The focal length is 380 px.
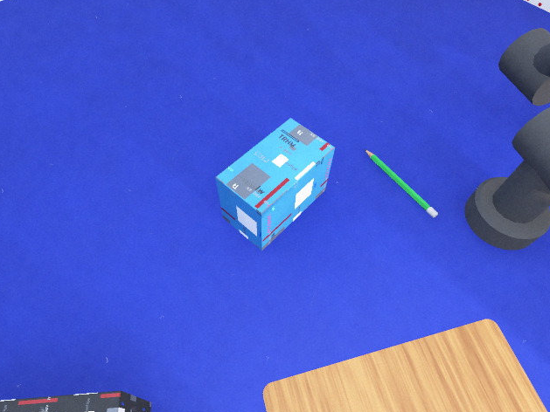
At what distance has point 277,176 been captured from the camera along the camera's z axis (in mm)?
383

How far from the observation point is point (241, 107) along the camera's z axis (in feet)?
1.80

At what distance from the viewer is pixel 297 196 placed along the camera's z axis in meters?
0.41

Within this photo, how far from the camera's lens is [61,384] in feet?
1.16

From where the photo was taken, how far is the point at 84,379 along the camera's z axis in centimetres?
35.5

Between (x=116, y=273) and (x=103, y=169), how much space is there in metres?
0.15

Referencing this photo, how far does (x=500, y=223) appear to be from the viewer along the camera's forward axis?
0.41 meters

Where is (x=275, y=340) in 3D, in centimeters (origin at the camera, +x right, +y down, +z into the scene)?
(0.0, 13.3, 37.7)

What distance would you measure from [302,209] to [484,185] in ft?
0.69

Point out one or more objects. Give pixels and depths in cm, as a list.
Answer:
- box [275,181]: 37.9 cm
- pencil [402,184]: 47.3 cm

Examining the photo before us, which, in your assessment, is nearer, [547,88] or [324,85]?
[547,88]

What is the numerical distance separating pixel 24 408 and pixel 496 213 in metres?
0.46

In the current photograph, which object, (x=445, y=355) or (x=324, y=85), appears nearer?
(x=445, y=355)

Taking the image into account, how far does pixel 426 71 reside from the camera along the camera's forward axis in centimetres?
60.1

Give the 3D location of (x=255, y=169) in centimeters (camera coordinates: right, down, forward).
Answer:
(-2.0, -3.7, 38.7)

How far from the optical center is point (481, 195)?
43.3 cm

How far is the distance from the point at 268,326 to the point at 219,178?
0.16 m

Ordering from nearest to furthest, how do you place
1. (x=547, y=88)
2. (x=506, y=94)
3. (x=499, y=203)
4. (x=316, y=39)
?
1. (x=499, y=203)
2. (x=547, y=88)
3. (x=506, y=94)
4. (x=316, y=39)
